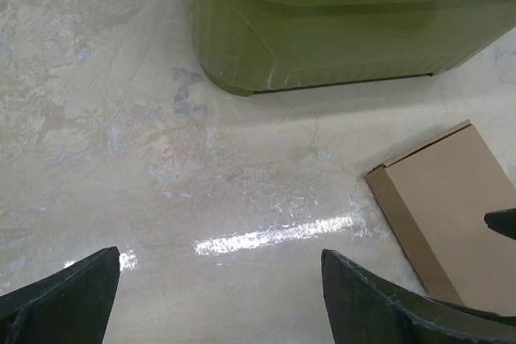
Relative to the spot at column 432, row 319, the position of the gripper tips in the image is higher.
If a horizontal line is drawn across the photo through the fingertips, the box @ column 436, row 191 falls above it.
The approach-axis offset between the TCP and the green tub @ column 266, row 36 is 192 mm.
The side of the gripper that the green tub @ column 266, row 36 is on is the right.
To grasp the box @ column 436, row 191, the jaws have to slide right.
